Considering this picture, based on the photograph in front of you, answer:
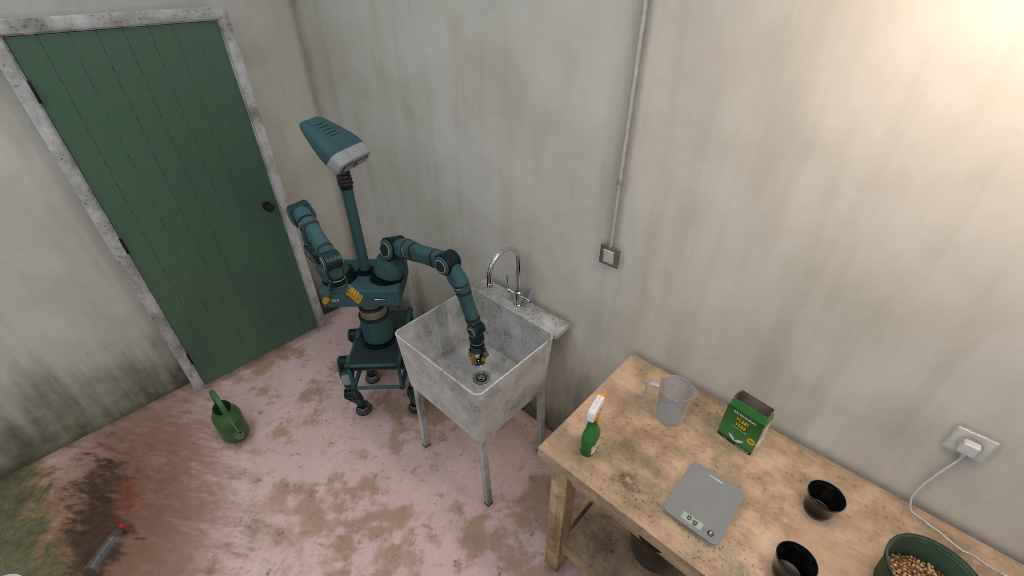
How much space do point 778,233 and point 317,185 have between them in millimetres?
2773

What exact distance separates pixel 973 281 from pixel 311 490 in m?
2.704

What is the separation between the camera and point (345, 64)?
2.456m

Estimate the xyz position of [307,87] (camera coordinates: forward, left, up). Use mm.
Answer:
(2772, 1246, 1222)

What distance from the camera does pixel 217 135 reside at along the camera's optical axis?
95.79 inches

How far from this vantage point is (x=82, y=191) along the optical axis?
2.111m

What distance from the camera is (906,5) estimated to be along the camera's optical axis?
944 mm

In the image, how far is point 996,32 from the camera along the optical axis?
879 millimetres

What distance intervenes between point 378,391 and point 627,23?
2.433 m

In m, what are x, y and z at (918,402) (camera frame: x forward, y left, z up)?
(1.255, -1.122, -0.316)

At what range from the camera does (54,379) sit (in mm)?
2418

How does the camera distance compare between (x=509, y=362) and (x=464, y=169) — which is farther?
(x=509, y=362)

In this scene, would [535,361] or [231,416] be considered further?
[231,416]

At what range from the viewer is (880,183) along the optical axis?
1.102 m

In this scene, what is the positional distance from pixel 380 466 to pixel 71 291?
1813 millimetres

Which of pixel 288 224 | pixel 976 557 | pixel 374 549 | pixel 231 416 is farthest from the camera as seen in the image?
pixel 288 224

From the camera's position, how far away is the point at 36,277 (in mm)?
2204

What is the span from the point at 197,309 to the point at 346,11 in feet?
6.196

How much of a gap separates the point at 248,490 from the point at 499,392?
153.4cm

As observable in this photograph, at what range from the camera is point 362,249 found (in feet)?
7.324

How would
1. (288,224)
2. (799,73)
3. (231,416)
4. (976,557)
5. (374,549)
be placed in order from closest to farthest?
(799,73)
(976,557)
(374,549)
(231,416)
(288,224)

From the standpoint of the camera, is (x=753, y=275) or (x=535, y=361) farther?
(x=535, y=361)

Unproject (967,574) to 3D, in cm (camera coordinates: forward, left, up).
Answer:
(114.1, -114.2, -71.9)
